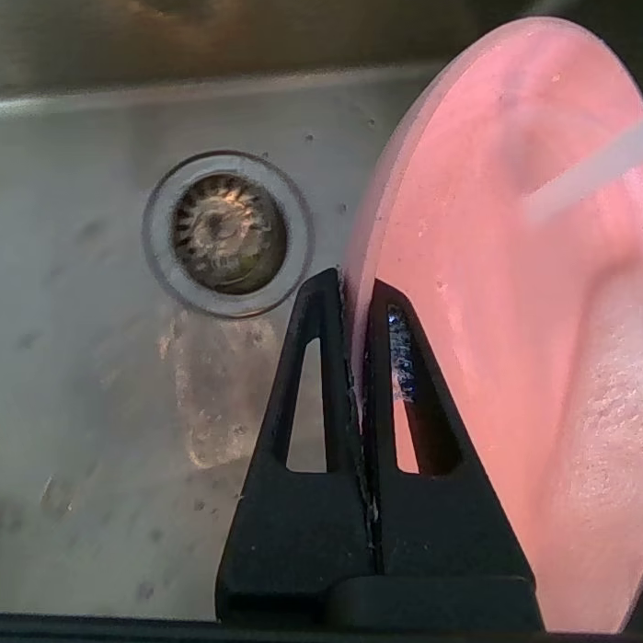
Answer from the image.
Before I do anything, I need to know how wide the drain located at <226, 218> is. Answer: 120 mm
